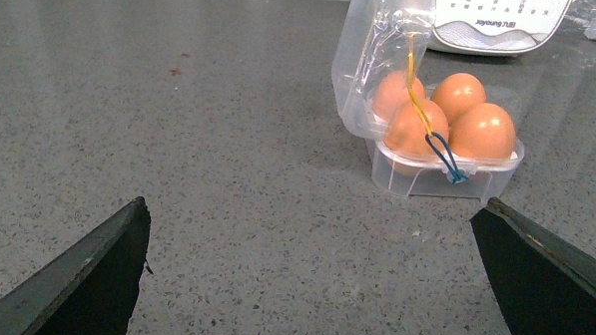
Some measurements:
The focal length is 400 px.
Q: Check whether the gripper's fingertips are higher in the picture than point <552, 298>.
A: Yes
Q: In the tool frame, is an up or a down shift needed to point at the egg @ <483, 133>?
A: Down
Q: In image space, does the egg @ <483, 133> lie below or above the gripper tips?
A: Above
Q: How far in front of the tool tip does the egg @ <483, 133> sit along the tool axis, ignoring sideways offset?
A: About 14.1 cm
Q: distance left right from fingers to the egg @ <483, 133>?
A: Right: 12.4 cm
